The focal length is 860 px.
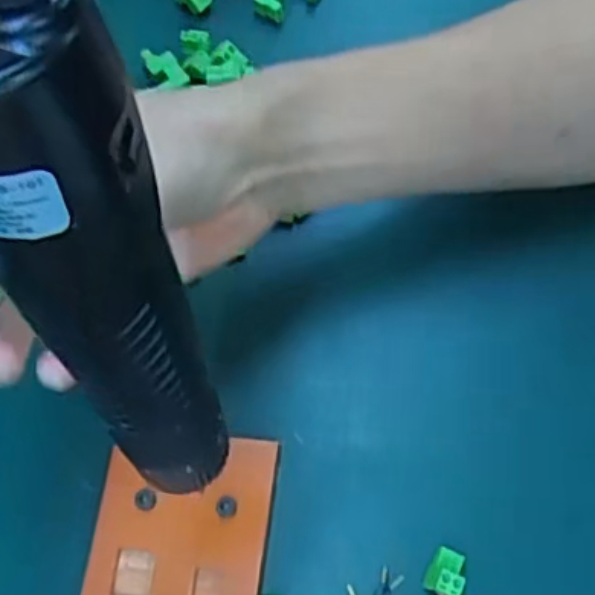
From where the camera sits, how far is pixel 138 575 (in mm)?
358

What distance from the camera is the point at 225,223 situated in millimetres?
333

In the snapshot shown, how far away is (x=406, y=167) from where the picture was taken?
0.358 m

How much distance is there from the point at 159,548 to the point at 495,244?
0.721 feet

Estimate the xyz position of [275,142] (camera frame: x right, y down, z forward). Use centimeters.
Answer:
(-0.8, -6.0, 33.2)

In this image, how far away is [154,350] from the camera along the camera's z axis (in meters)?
0.208

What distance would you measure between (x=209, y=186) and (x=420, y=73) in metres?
0.098

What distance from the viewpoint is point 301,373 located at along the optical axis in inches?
15.99

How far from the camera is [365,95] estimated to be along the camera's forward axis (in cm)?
34.1

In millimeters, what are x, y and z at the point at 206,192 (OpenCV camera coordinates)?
(-33, -38, 317)

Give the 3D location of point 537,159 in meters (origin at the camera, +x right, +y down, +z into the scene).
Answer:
(0.104, -0.059, 0.368)

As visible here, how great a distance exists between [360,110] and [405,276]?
0.378 ft

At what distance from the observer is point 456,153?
359 mm

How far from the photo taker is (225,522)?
0.363 meters

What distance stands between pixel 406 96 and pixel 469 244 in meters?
0.117

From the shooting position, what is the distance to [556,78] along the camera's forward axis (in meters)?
0.347
